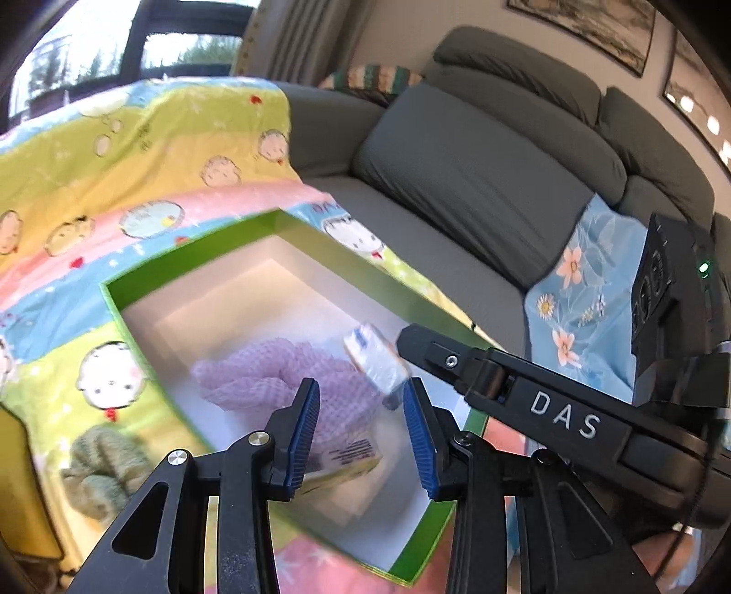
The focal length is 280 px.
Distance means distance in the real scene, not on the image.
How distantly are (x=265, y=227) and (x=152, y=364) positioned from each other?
177 mm

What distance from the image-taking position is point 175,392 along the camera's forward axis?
17.9cm

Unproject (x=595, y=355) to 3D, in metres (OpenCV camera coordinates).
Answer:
(0.560, 0.103, 0.503)

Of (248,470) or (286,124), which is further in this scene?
(286,124)

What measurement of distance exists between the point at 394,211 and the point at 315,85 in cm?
69.5

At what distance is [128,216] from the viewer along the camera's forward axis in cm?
28.7

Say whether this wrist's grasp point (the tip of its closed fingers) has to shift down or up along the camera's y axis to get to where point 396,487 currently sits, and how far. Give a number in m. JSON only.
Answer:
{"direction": "down", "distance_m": 0.098}

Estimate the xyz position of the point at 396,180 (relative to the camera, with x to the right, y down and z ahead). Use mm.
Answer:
(82, -317, 618)

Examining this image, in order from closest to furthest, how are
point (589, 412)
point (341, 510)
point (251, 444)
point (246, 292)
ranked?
1. point (589, 412)
2. point (251, 444)
3. point (341, 510)
4. point (246, 292)

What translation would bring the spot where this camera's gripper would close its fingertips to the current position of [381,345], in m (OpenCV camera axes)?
(0.013, -0.014, 0.054)

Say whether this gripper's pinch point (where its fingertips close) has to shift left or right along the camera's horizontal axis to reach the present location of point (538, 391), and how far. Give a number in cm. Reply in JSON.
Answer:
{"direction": "right", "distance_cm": 4.3}

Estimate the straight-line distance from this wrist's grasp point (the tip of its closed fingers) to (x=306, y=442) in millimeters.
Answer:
48

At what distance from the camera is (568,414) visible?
0.160 ft

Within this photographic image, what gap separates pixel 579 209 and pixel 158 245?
2.542ft

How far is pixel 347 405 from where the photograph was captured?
0.507 ft

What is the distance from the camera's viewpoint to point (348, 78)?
679 millimetres

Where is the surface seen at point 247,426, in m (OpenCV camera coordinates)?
(-0.084, 0.083, 0.183)

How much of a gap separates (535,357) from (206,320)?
0.44 meters

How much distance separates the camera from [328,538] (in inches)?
5.57

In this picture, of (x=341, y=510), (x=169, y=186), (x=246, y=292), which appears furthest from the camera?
(x=169, y=186)

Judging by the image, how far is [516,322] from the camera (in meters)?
0.45

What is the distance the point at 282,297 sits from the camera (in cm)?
28.6

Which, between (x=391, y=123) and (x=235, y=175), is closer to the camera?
(x=235, y=175)

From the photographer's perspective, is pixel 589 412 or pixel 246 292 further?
pixel 246 292

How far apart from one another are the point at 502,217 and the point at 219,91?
2.064 feet

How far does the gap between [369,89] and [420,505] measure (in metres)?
1.01

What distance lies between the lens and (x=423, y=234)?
0.56 m
